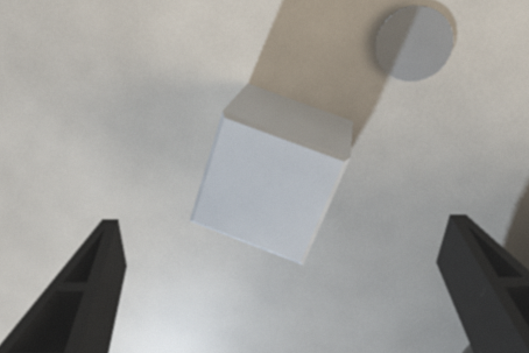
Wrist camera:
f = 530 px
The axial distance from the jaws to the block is 3 centimetres.
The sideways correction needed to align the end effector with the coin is 4 centimetres to the right.
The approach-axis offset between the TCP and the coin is 7 centimetres.
